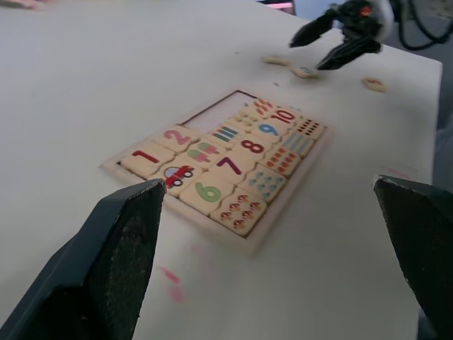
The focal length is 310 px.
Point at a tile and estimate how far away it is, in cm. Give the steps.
Pixel: (239, 211)
Opposite edges: (224, 198), (256, 223)
Apparent span = √((256 − 224)² + (223 − 198)²) = 41 px
Actual span ≈ 2.8 cm
Distance = focal length × actual span / apparent span = 310 × 2.8 / 41 = 21.2 cm
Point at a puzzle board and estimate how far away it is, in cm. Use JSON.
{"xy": [231, 161], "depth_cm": 25.5}
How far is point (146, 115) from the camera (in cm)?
29.6
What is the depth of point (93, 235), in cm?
6.3
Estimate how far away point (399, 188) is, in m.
0.087
